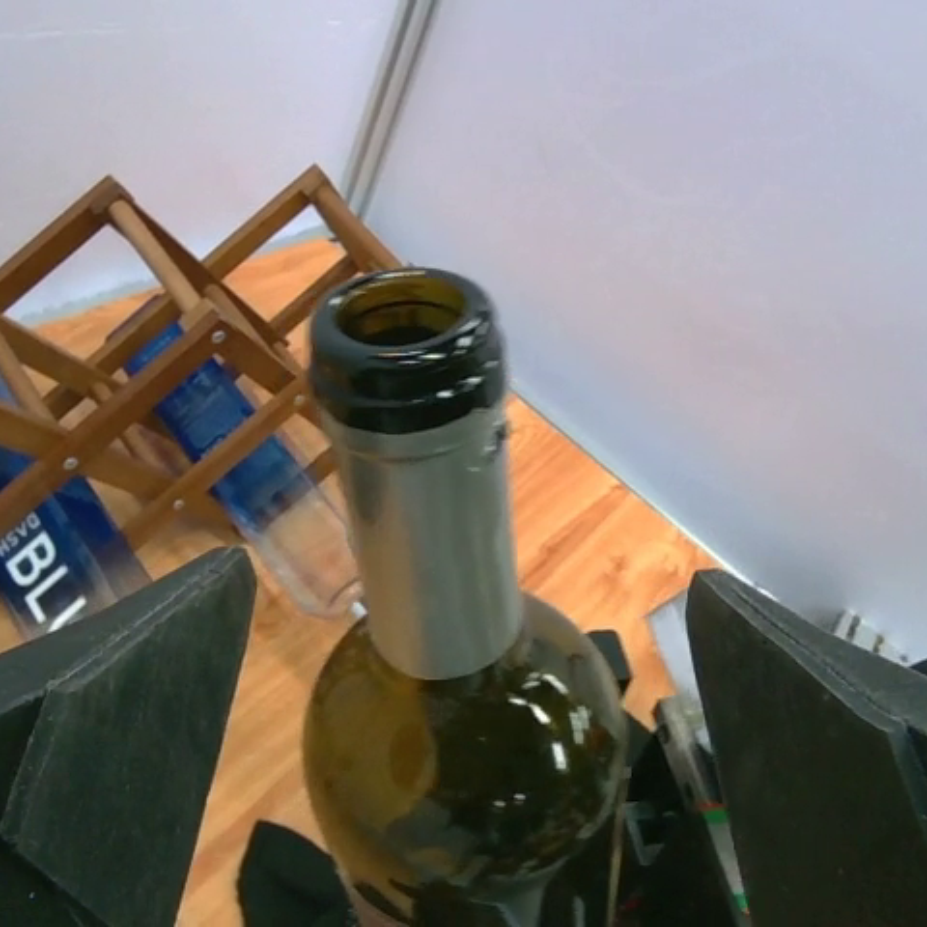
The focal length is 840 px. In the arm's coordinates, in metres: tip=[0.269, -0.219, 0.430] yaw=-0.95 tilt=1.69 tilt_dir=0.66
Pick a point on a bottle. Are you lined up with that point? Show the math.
Bottle: pixel (464, 725)
Where the gripper would land if lowered straight down: (466, 575)
Gap right in the image ≈ 0.008 m
Gap up in the image ≈ -0.017 m
Image right, in the arm's axes = (cos(yaw), sin(yaw)) = (cos(-0.95), sin(-0.95)) = (0.582, -0.813)
Image up, in the arm's axes = (-sin(yaw), cos(yaw)) = (0.813, 0.582)
Move = gap right * image right + gap up * image up = 0.008 * (0.582, -0.813) + (-0.017) * (0.813, 0.582) = (-0.009, -0.016) m
Goal = tip + move = (0.269, -0.219) + (-0.009, -0.016) = (0.260, -0.235) m
Length of the move = sqrt((-0.009)^2 + (-0.016)^2) = 0.018 m
Lined up (within 0.02 m)? 0.018 < 0.02, so yes
